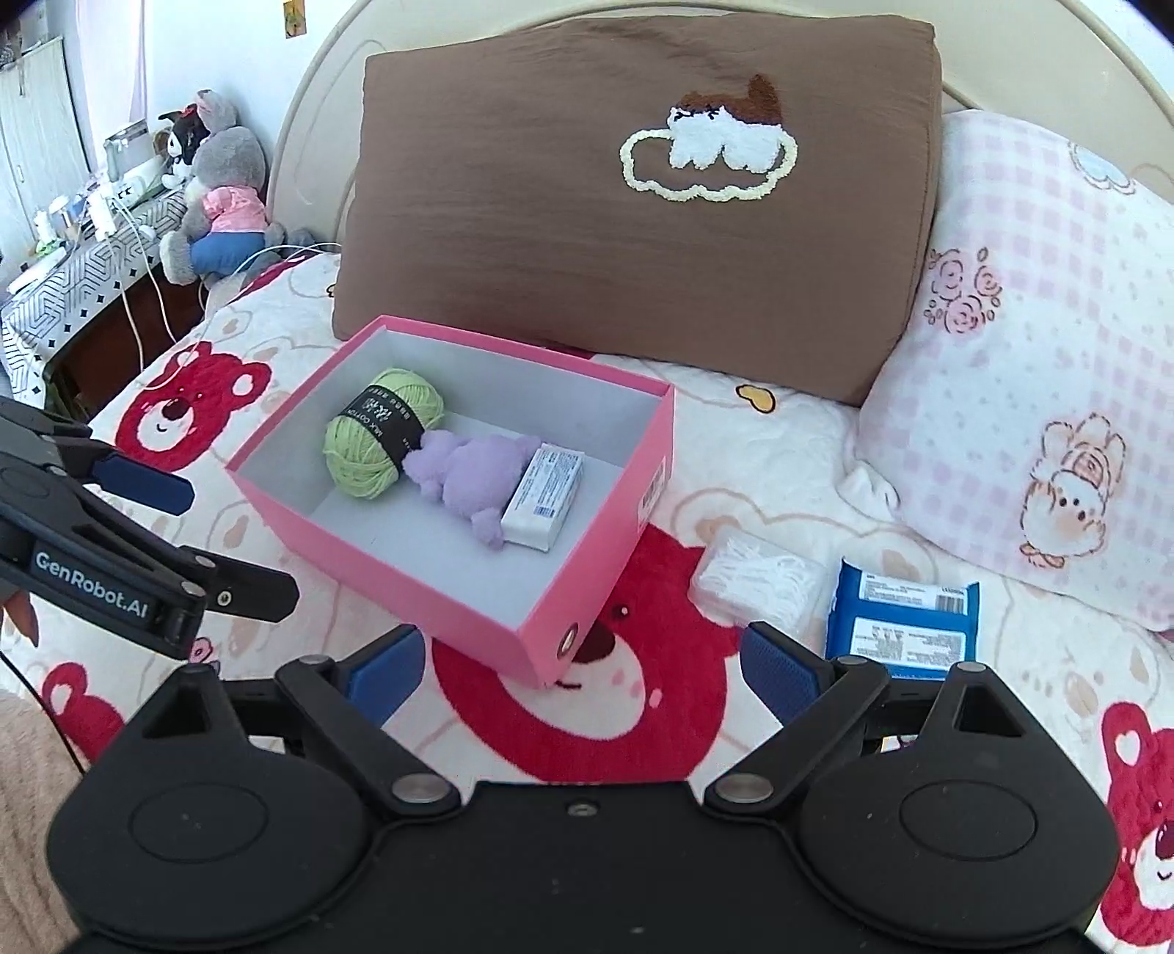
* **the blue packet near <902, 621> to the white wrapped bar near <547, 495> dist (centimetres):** 28.0
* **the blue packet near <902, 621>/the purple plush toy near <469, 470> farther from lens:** purple plush toy
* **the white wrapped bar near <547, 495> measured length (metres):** 0.086
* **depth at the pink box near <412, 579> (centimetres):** 28.2
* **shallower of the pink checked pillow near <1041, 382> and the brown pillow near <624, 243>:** pink checked pillow
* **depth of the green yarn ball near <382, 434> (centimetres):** 42.2
